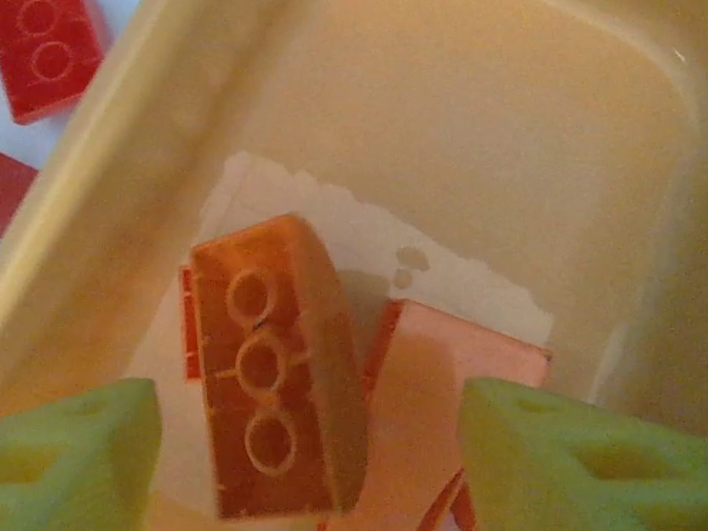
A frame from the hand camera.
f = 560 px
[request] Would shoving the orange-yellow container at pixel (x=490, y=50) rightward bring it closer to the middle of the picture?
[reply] no
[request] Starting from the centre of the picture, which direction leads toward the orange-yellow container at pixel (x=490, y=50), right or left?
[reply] right
